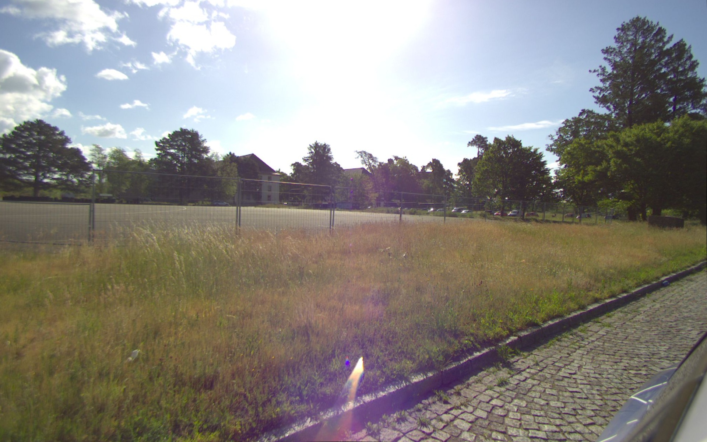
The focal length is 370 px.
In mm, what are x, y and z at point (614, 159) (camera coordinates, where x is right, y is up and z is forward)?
(26966, 5599, 37119)

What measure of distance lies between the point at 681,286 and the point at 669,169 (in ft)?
136

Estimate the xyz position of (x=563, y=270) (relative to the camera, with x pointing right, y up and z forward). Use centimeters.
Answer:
(442, -107, 751)

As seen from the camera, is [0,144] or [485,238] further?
[0,144]

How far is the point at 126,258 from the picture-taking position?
17.3ft

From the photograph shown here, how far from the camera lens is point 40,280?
204 inches

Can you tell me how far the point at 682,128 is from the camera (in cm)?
3557

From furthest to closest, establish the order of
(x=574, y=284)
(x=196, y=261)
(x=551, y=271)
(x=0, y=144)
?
(x=0, y=144) → (x=551, y=271) → (x=574, y=284) → (x=196, y=261)

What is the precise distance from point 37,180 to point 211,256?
98.3 metres

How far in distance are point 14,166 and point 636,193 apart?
10258cm

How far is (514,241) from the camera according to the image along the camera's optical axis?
1050 cm

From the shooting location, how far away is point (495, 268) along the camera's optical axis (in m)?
6.76

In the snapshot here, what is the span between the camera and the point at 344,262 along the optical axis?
723cm

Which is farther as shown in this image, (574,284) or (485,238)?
(485,238)

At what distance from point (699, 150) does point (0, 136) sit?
110185 mm

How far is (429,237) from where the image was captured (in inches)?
408

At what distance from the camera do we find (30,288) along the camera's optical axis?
4.25 meters

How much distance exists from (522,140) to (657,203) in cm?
1874

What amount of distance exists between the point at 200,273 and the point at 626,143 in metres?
47.1

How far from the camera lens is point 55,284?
16.8 feet

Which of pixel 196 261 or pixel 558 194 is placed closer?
pixel 196 261

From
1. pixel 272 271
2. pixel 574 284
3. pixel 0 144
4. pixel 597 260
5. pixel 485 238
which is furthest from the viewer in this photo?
pixel 0 144

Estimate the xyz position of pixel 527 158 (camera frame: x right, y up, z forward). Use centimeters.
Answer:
(2352, 729, 4803)
